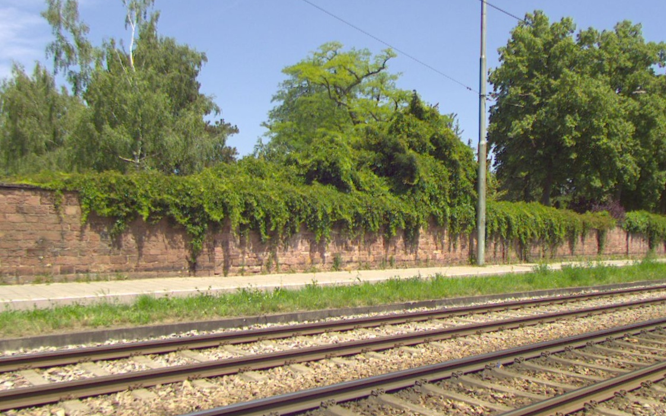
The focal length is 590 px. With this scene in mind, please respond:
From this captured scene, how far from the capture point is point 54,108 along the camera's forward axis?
38016 millimetres

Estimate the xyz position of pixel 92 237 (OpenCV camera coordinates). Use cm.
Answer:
(-561, 65, 1353)

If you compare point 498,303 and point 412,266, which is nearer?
point 498,303

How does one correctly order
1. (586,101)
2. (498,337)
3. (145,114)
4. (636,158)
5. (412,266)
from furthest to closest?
(636,158) → (586,101) → (145,114) → (412,266) → (498,337)

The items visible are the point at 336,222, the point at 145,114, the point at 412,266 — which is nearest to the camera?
the point at 336,222

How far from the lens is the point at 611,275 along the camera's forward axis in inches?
773

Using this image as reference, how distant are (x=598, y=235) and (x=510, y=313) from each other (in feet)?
78.8

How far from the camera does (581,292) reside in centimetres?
1643

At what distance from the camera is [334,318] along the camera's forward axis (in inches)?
407

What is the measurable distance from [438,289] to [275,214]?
5.71 m

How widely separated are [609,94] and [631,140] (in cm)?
398

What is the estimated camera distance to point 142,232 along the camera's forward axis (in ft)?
47.1

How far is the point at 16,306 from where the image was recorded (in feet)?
30.5

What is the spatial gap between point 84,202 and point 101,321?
19.8 feet

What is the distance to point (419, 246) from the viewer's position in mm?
21906

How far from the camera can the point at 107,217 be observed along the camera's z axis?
13800 mm

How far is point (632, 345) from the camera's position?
881 cm

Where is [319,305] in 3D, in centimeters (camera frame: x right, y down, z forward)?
(-24, 169, 1057)

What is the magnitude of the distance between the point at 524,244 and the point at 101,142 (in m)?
20.4

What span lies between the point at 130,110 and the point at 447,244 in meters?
16.3

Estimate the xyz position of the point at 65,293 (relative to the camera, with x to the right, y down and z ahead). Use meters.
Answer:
(-5.22, 1.60, 11.27)

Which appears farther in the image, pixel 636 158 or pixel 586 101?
pixel 636 158

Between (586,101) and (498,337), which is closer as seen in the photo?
(498,337)
